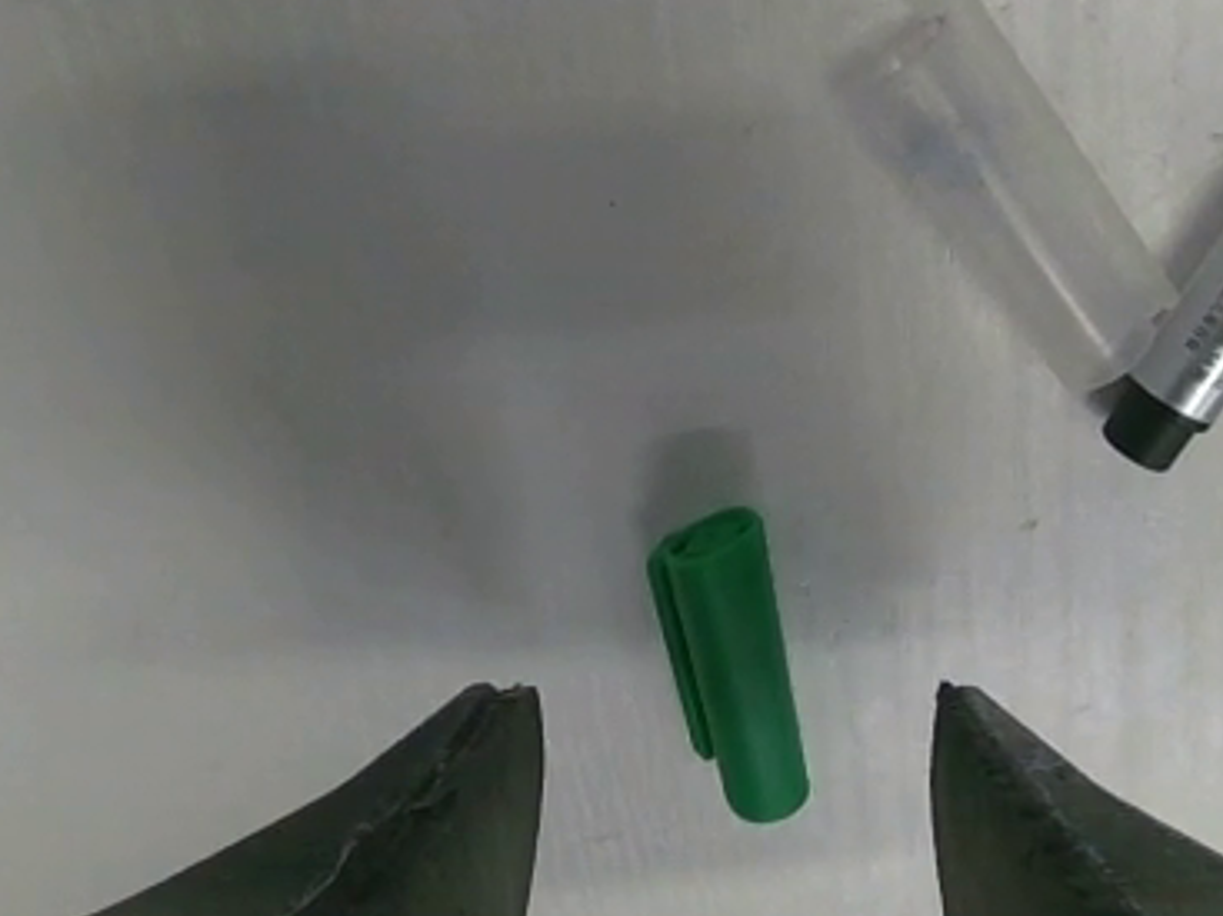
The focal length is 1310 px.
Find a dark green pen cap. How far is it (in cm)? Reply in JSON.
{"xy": [711, 581], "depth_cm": 14.8}
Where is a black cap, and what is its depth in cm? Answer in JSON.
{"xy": [1148, 431], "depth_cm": 14.0}
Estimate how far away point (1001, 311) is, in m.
0.14
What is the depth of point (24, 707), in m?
0.17
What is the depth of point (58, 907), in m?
0.18
